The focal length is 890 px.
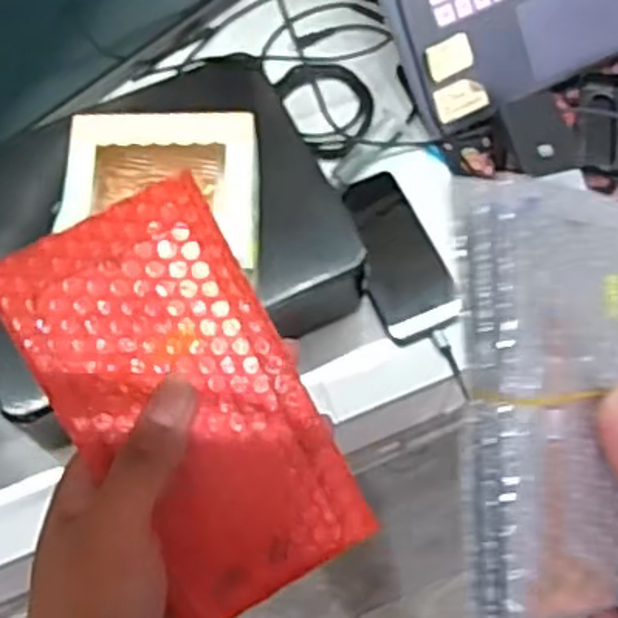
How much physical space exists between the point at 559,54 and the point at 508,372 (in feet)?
1.923

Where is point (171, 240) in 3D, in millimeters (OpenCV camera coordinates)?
(-56, -28, 363)

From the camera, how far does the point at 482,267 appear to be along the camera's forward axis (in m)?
0.334

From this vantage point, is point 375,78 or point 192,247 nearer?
point 192,247

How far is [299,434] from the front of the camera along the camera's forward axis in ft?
1.217

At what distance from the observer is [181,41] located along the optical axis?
87.7 cm

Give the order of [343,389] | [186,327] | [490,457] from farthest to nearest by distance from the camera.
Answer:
[343,389] > [186,327] > [490,457]

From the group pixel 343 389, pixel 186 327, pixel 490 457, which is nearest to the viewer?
pixel 490 457

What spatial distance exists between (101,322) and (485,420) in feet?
0.506

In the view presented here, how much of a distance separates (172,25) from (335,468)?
2.059 ft

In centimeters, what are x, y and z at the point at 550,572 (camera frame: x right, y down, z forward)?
(9.1, 9.9, 33.2)

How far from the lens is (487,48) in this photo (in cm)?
79.9

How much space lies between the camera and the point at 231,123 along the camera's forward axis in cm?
68.1

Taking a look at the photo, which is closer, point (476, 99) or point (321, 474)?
point (321, 474)

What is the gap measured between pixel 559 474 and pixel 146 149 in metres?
0.460

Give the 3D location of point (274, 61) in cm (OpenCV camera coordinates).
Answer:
(-3.3, -24.2, 86.7)

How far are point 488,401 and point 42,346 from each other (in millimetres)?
174

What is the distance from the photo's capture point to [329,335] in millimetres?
778

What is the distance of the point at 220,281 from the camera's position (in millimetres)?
368

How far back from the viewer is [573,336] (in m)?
0.351

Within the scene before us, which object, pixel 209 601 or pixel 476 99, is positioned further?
pixel 476 99

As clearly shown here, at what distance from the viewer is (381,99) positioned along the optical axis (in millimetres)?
834

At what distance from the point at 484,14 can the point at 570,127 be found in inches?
5.17
